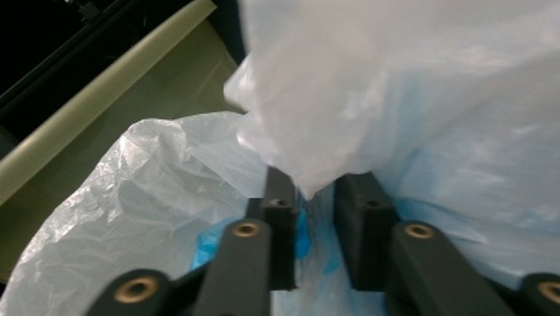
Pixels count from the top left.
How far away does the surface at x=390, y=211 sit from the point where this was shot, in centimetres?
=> In this image, the depth of the surface at x=390, y=211 is roughly 7.2 cm.
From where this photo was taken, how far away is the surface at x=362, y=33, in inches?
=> From the viewpoint of this photo, the surface at x=362, y=33 is 3.4 in away.
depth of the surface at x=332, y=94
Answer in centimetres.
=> The distance between the lens and the surface at x=332, y=94 is 8.8 cm.
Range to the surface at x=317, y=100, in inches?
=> The camera sees the surface at x=317, y=100 at a depth of 3.5 in.
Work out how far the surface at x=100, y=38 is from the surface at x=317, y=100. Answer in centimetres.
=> Measured point to point, the surface at x=100, y=38 and the surface at x=317, y=100 are 99.8 cm apart.
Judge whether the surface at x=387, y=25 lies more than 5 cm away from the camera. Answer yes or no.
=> yes
